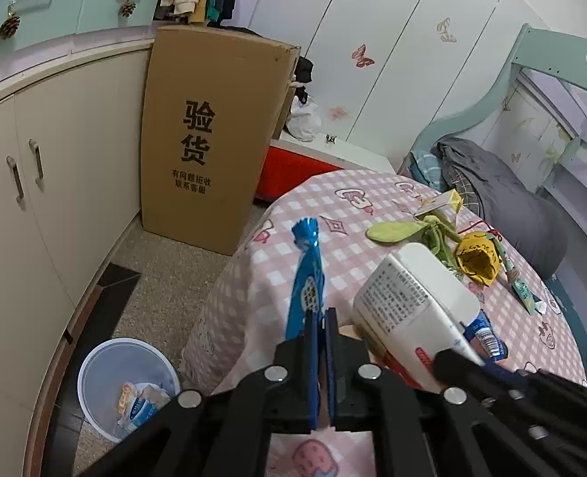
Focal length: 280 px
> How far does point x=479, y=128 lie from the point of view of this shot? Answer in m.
1.310 meters.
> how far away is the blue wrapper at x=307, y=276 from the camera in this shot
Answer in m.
0.137 meters.
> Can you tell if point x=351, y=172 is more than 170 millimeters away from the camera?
Yes.
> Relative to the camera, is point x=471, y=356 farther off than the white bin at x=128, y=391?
No.
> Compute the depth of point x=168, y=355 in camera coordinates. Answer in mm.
758 millimeters.
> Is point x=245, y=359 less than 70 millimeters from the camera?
No.
